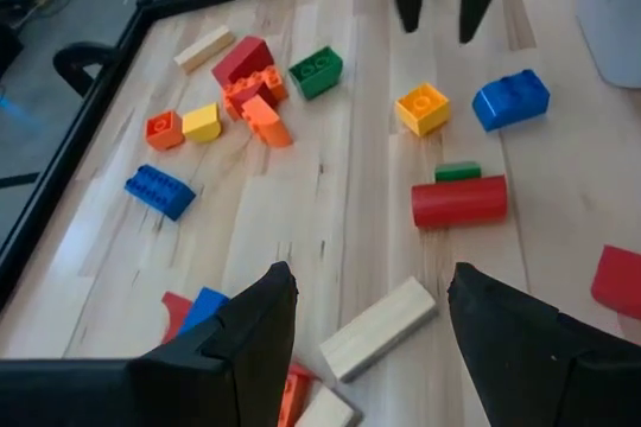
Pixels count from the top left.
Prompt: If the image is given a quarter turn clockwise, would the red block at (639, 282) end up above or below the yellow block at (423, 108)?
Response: Below

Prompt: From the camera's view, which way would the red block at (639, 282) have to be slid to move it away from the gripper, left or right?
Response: Right

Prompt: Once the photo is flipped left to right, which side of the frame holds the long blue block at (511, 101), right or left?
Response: Left

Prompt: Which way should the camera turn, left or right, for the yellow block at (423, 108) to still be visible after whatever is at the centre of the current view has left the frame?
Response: Right

